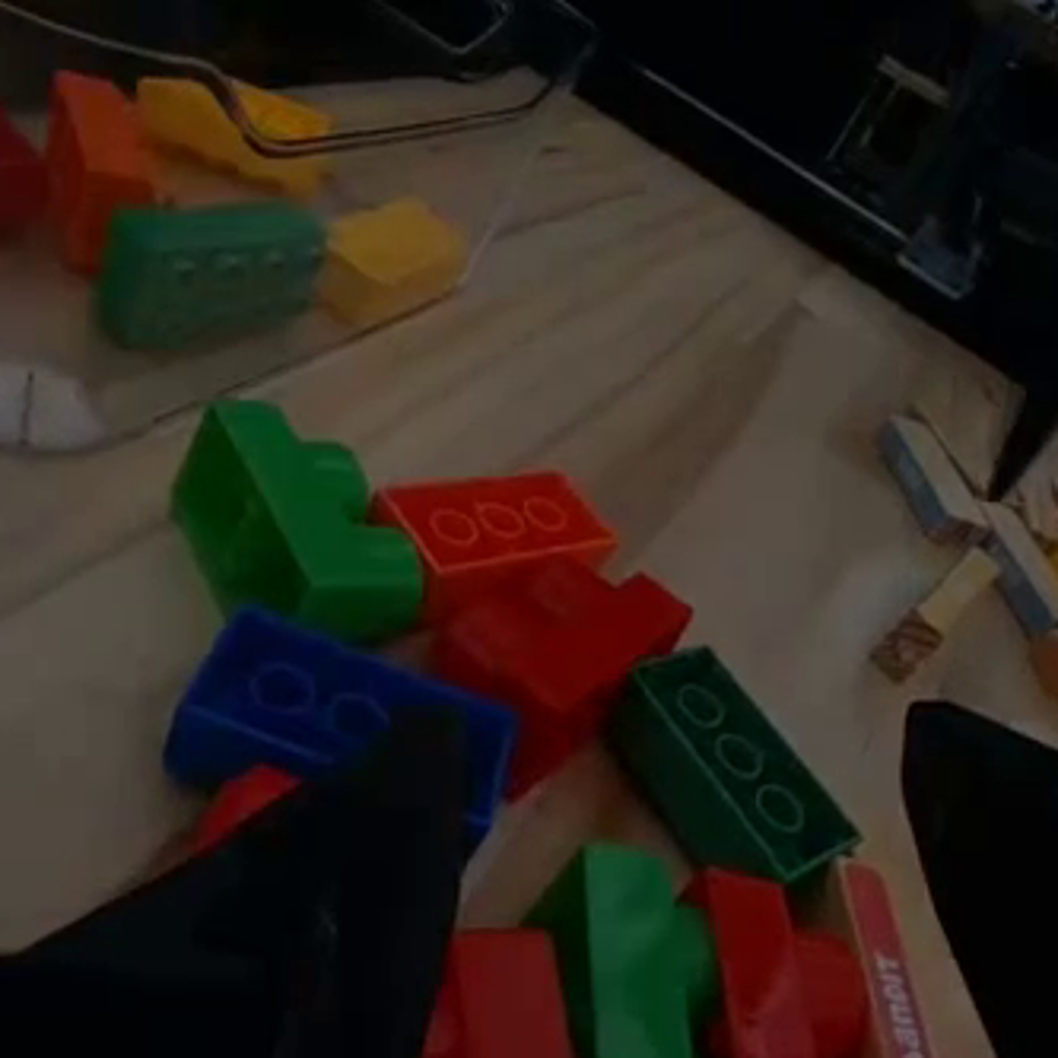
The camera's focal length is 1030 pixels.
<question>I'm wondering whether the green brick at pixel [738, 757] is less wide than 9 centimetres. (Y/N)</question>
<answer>Y.</answer>
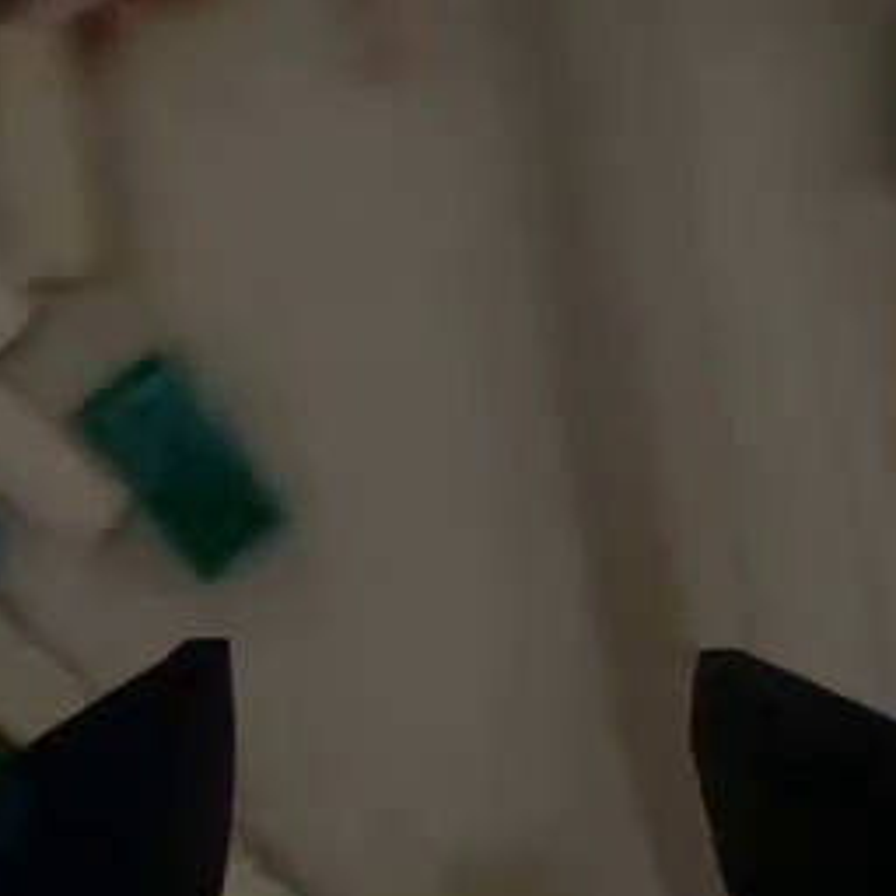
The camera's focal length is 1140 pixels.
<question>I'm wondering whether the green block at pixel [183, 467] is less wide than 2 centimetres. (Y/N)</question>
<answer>N.</answer>
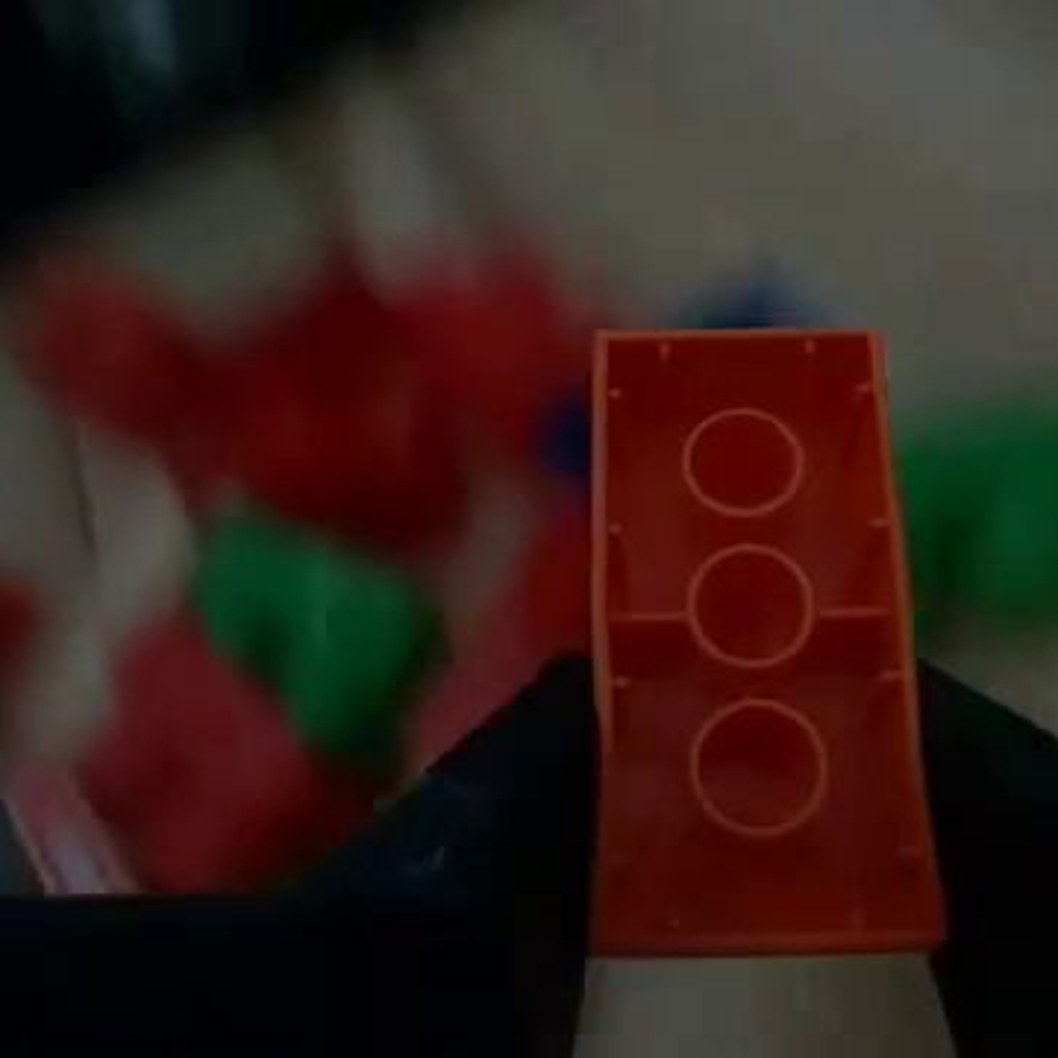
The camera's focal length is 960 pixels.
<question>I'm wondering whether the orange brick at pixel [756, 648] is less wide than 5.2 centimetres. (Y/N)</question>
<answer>Y.</answer>
